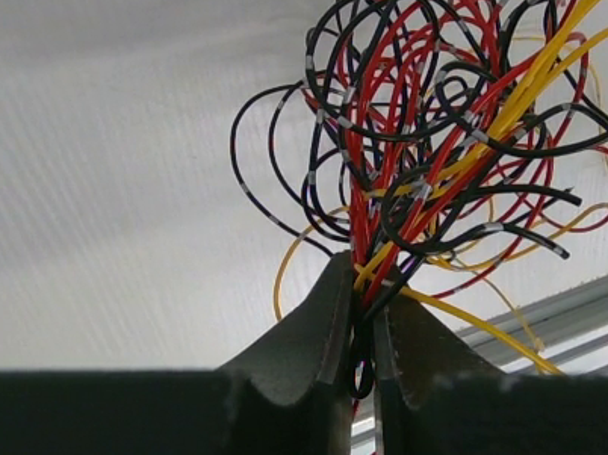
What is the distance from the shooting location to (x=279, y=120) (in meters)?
0.234

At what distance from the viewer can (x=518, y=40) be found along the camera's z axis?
238mm

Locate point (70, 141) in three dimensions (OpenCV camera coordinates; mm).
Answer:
(-85, -31, 218)

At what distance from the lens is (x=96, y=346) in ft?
0.864

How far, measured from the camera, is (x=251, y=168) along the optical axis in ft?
0.793

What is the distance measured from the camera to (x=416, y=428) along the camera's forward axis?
4.0 cm

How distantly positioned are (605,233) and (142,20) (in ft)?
0.861

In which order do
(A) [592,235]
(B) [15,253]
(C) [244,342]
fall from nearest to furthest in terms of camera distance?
(B) [15,253] < (C) [244,342] < (A) [592,235]

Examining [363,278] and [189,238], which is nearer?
[363,278]

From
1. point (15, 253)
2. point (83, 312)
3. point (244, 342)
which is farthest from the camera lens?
point (244, 342)

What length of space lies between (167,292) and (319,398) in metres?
0.209

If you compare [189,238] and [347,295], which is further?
[189,238]

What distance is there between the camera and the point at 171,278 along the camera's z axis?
0.257 metres

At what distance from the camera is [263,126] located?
0.234 meters

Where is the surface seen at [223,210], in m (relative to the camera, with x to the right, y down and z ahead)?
(-0.035, -0.006, 0.248)

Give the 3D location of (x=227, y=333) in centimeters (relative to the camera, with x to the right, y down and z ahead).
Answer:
(-3.7, 5.0, 28.0)

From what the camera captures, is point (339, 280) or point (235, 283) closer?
point (339, 280)

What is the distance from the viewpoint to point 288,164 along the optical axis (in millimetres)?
245

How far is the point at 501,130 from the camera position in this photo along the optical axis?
11.0 cm

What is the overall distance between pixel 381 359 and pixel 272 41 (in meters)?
0.165

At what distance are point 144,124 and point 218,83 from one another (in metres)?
0.031

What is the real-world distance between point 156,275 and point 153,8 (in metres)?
0.109

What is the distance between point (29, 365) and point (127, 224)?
76 mm
